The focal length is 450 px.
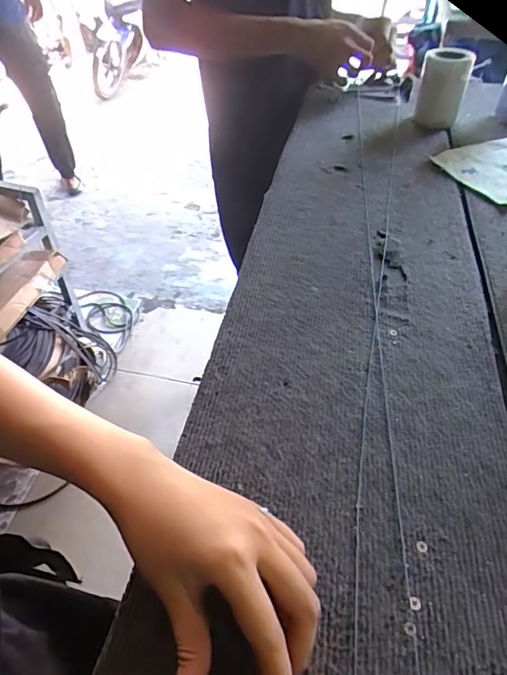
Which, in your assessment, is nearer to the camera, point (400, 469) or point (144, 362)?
point (400, 469)

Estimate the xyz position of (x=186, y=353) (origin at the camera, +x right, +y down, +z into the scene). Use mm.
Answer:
(-261, 63, 1744)

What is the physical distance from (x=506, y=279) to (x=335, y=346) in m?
0.21

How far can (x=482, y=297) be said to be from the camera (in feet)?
1.48

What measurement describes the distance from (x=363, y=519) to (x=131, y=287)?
1870mm

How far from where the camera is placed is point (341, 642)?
0.837 ft

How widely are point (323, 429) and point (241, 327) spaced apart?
133 mm

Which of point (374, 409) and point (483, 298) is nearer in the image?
point (374, 409)

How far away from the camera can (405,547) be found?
0.29m

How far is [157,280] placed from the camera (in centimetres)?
211.0

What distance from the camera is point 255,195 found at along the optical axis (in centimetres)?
127.7

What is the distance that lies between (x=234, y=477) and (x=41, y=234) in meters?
1.17

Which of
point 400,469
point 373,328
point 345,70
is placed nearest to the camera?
point 400,469

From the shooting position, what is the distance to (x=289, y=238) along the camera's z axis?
53.4cm

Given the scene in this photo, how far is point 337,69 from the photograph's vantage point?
81.6cm

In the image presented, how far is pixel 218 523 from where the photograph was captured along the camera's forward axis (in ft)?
0.79

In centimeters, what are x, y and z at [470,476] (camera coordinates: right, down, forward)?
(15.5, 9.9, 31.9)

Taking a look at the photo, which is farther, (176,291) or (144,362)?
(176,291)

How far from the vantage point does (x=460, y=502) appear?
0.31m

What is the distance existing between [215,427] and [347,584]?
0.14 m

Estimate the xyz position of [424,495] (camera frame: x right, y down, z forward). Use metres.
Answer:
(0.119, 0.110, 0.311)

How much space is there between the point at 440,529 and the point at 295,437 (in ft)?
0.38

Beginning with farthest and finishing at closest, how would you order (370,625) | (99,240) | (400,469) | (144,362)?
(99,240)
(144,362)
(400,469)
(370,625)
